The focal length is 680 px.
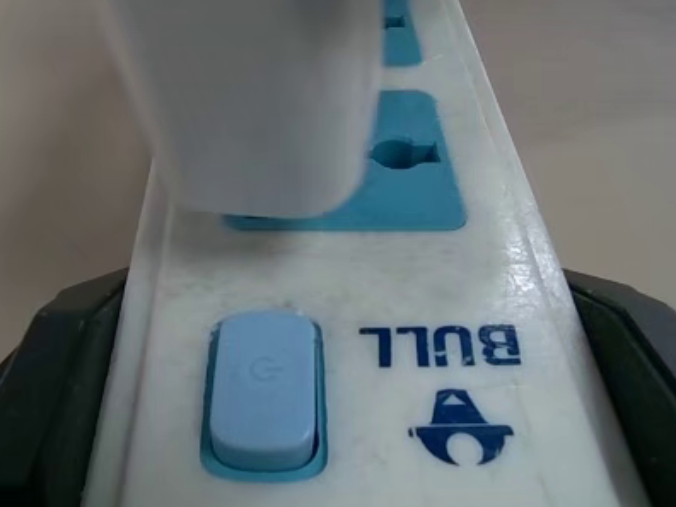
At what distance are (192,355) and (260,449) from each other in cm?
1.5

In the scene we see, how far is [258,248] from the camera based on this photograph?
8.8cm

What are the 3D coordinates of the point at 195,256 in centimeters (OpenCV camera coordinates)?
(-1.9, 0.0, 8.6)

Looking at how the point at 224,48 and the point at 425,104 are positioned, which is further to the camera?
the point at 425,104

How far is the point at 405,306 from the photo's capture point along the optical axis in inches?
3.28

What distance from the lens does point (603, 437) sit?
0.239 ft

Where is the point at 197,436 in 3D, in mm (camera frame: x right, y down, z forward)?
(-15, 19, 70)

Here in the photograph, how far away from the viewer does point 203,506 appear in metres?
0.065

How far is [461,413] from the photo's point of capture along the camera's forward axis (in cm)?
7.4

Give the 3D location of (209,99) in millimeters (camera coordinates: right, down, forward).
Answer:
(-12, -15, 63)

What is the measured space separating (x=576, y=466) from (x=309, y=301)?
34mm

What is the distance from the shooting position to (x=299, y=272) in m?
0.086

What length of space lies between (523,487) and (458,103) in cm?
6.5

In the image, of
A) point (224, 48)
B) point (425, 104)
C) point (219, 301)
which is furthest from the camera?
point (425, 104)

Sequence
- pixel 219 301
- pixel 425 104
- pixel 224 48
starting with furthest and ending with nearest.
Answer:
pixel 425 104 → pixel 219 301 → pixel 224 48

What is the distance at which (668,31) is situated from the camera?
192mm

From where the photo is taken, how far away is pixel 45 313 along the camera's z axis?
0.248ft

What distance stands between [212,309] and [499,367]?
1.33 inches

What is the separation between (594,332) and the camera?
8.4 centimetres

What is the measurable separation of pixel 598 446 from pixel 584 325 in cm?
1.8

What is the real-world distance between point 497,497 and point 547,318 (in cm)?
2.4

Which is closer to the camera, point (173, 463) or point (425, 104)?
point (173, 463)

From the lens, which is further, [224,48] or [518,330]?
[518,330]
